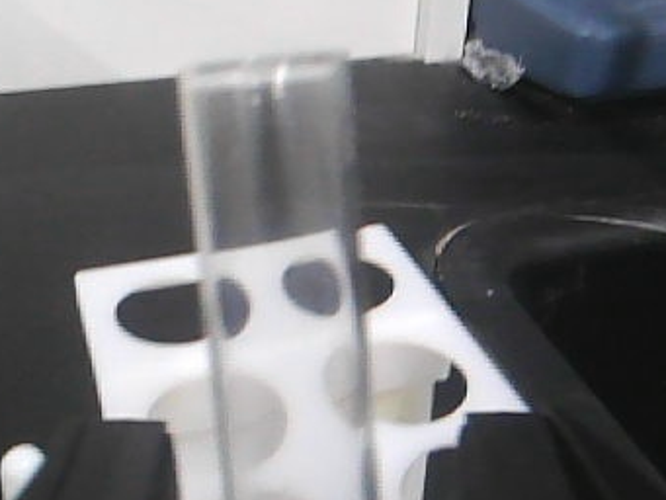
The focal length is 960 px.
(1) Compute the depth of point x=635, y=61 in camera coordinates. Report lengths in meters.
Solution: Depth: 0.468m.
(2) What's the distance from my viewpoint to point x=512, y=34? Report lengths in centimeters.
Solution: Around 50.9cm.
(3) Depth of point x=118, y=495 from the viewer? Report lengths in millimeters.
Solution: I'd estimate 93mm.
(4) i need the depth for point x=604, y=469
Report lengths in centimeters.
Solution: Its depth is about 9.7cm.
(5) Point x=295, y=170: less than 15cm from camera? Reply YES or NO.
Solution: YES
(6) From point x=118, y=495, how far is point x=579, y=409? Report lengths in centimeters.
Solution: Somewhere around 23.6cm.
